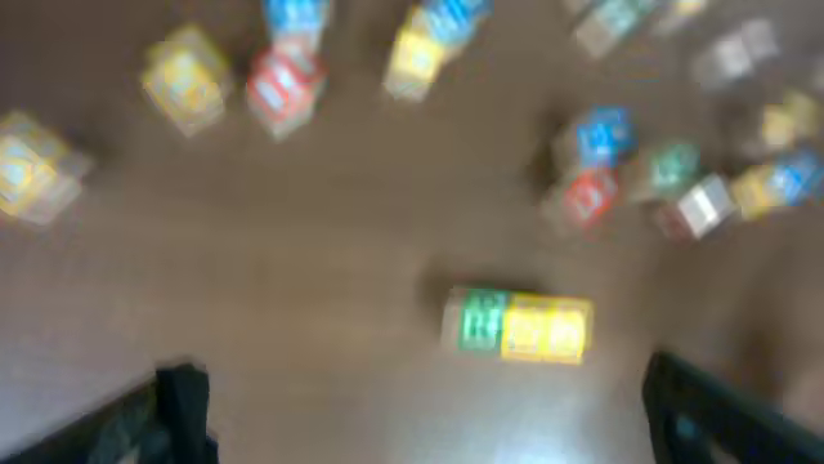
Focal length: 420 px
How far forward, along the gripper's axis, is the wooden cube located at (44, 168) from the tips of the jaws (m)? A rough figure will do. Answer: approximately 0.13 m
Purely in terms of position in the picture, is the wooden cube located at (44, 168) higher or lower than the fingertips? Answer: higher
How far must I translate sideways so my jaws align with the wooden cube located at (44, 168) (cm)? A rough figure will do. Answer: 19 cm left
